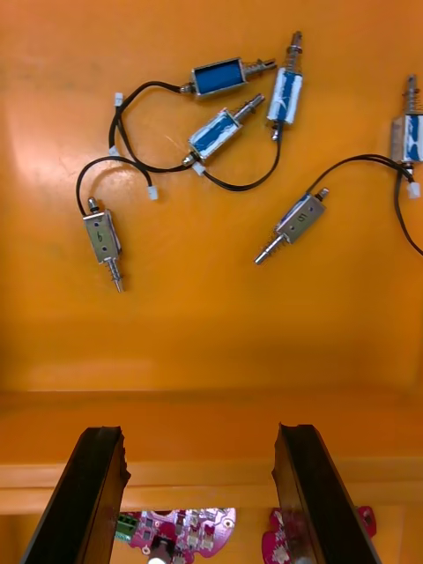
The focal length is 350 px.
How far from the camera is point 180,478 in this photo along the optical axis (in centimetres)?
18.5

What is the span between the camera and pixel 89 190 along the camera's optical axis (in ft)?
0.71

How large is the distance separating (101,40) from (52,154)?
0.07 m

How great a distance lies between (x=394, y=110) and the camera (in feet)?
0.69

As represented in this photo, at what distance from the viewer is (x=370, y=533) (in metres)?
0.27

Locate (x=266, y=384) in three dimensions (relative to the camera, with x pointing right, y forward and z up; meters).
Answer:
(0.045, 0.244, -0.078)

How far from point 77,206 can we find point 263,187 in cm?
11.8

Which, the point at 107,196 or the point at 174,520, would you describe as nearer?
the point at 107,196

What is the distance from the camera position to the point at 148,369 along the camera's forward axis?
24.0 cm

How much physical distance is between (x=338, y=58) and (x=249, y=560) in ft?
1.19

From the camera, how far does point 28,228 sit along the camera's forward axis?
22.1cm

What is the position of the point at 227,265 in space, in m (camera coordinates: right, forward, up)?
(0.016, 0.228, 0.005)

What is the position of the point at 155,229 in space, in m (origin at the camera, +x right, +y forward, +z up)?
(-0.031, 0.223, 0.028)

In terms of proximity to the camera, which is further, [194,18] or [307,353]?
[307,353]

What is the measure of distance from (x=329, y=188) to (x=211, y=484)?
0.19 metres

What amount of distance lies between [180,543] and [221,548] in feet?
0.10

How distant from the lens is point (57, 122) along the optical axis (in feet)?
0.69

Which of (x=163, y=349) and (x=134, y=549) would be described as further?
(x=134, y=549)

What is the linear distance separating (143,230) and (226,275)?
61 millimetres

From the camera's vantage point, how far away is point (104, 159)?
21.2 cm

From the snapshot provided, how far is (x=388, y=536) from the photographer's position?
27.1 centimetres
